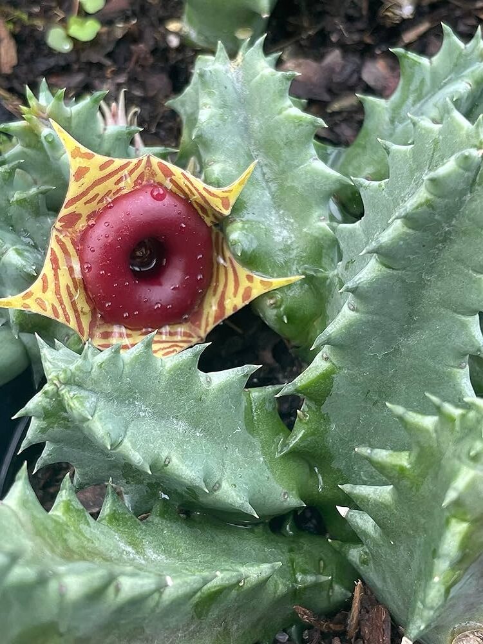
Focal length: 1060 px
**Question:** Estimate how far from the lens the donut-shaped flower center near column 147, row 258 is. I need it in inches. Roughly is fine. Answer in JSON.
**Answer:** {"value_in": 6}

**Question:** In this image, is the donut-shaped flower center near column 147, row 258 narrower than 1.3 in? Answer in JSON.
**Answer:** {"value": true}

